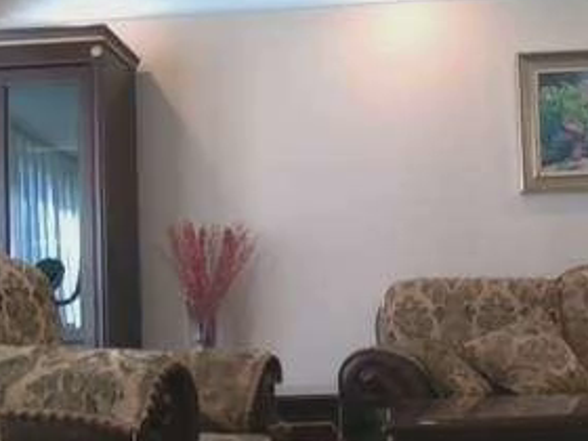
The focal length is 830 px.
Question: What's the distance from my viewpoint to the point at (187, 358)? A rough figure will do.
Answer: 8 ft

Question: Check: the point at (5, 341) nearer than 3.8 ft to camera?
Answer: no

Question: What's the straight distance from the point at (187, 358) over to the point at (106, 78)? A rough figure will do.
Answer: 6 ft

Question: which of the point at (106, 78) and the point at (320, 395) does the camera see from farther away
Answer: the point at (106, 78)

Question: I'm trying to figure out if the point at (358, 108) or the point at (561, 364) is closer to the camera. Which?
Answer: the point at (561, 364)

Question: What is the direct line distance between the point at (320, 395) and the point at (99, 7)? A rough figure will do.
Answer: 8 ft

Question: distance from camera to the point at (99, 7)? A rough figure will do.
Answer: 14 ft

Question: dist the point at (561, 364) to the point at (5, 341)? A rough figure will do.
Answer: 7 ft

